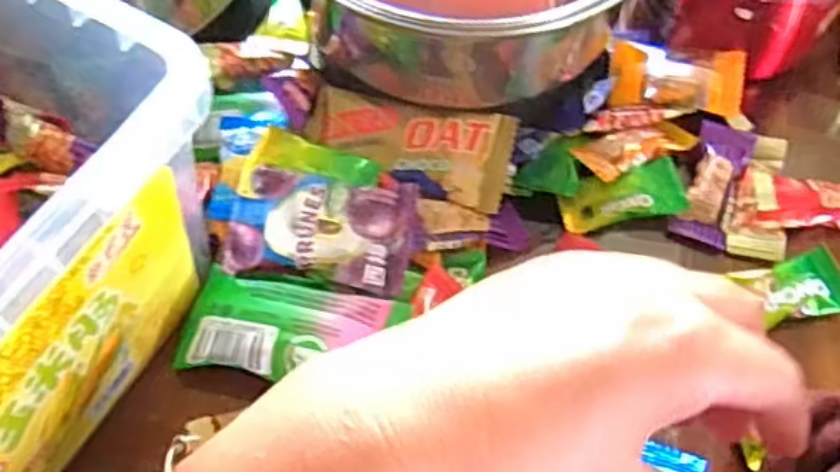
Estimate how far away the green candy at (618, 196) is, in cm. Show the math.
Endpoints: (560, 216), (684, 182)
Actual span ≈ 5.4 cm
Span in the image = sqrt((684 - 560)^2 + (216 - 182)^2) = 129 px
Focal length ≈ 820 px
Depth = focal length * actual span / span in the image = 820 * 5.4 / 129 = 34.3 cm
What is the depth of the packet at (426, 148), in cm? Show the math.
Endpoints: (314, 104), (508, 168)
Actual span ≈ 8.4 cm
Span in the image = sqrt((508 - 314)^2 + (168 - 104)^2) = 204 px
Depth = focal length * actual span / span in the image = 820 * 8.4 / 204 = 33.8 cm
